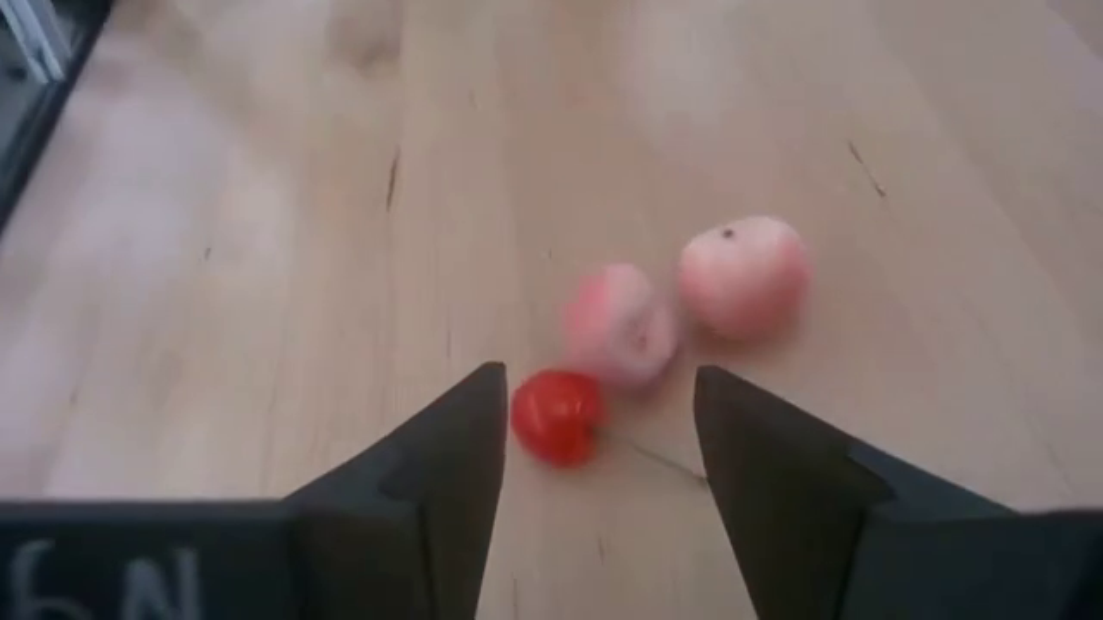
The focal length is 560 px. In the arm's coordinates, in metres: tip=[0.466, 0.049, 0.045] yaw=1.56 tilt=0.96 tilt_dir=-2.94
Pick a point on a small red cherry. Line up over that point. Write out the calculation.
Small red cherry: pixel (557, 412)
Going straight down, the gripper lands at: (645, 470)
Offset right in the picture ≈ -0.019 m
Offset up in the picture ≈ 0.011 m
Picture right, in the arm's axes = (cos(yaw), sin(yaw)) = (cos(1.56), sin(1.56)) = (0.011, 1.000)
Picture up, in the arm's axes = (-sin(yaw), cos(yaw)) = (-1.000, 0.011)
Move = offset right × picture right + offset up × picture up = -0.019 × (0.011, 1.000) + 0.011 × (-1.000, 0.011) = (-0.011, -0.019) m
Goal = tip + move = (0.466, 0.049) + (-0.011, -0.019) = (0.455, 0.030) m
Length of the move = √((-0.011)² + (-0.019)²) = 0.022 m
Lined up before the move (within 0.02 m)? 0.022 ≥ 0.02, so no
